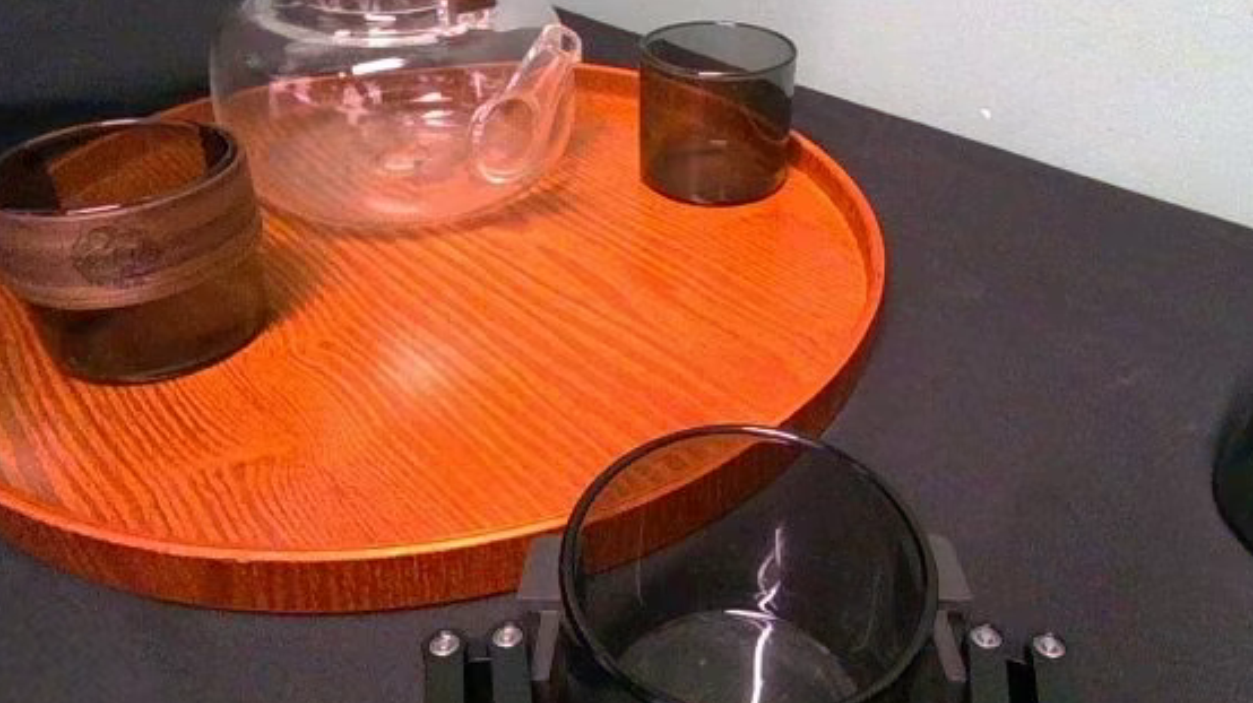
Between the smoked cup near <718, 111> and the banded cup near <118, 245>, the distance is 21 centimeters.
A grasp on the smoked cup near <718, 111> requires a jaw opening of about 6 centimeters.
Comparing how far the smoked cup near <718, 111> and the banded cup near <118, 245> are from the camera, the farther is the smoked cup.
